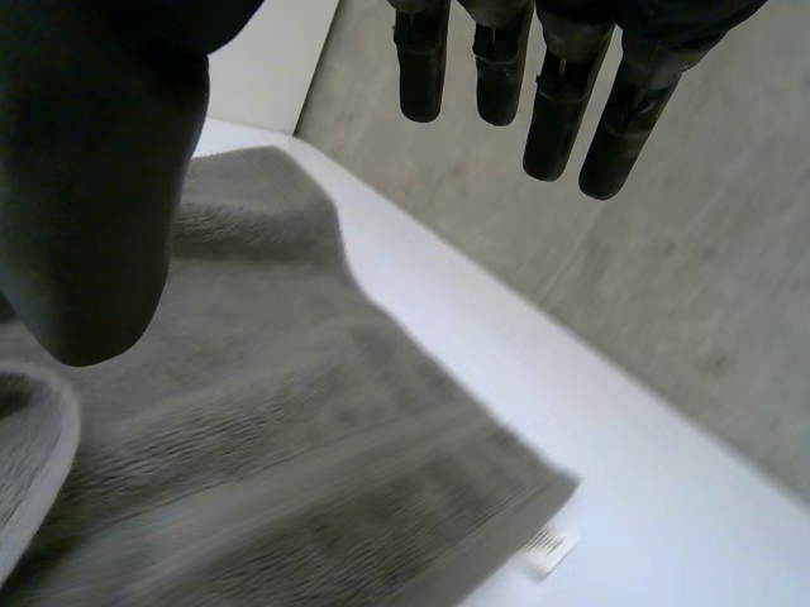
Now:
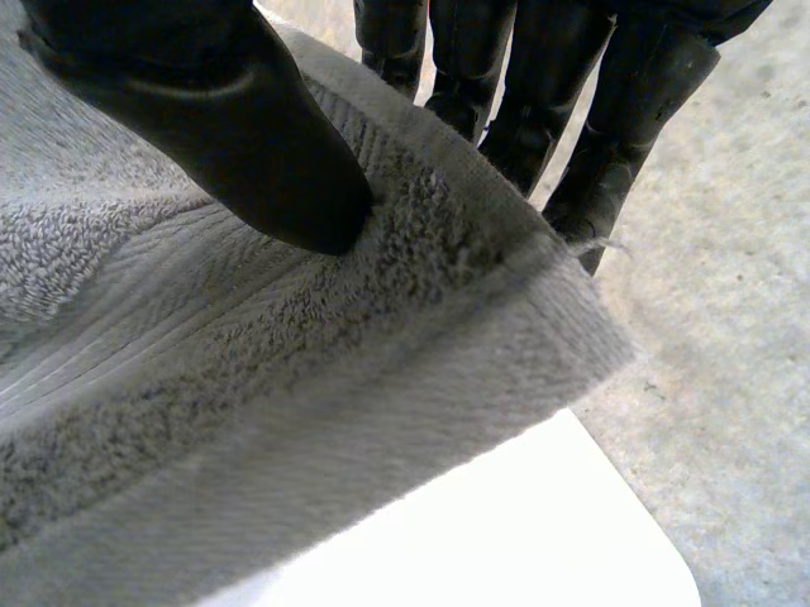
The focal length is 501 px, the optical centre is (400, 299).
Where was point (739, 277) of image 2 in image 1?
out of view
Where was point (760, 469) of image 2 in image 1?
out of view
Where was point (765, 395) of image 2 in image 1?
out of view
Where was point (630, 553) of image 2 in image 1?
out of view
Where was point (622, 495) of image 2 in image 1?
out of view
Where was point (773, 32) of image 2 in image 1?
out of view
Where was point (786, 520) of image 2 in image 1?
out of view
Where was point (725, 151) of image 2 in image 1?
out of view
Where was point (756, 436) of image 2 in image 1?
out of view
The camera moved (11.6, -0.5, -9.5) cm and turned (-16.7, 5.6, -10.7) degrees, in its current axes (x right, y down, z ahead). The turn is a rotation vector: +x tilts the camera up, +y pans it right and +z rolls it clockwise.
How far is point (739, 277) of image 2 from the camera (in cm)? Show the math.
In image 1: out of view, so can't triangulate
Depth by eye: about 54.1 cm
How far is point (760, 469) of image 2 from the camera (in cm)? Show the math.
In image 1: out of view, so can't triangulate
Depth by eye: about 56.4 cm
